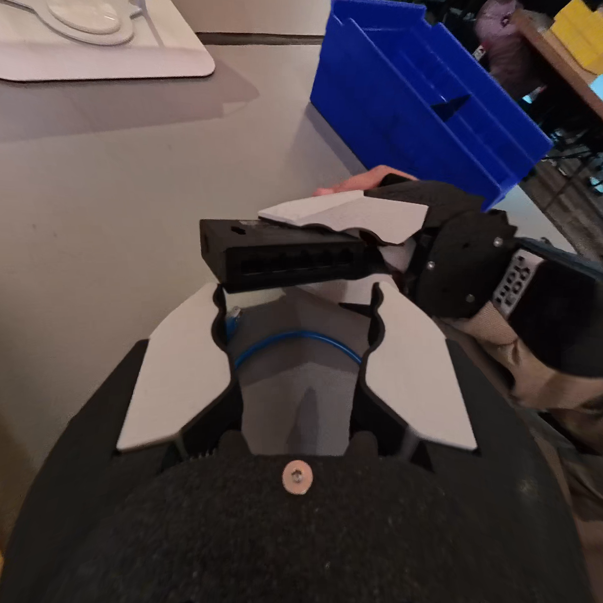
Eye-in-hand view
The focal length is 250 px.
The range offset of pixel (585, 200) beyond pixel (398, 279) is 2.255 m.
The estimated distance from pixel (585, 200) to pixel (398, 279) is 3.626 m.
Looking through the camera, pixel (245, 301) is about 0.226 m away.
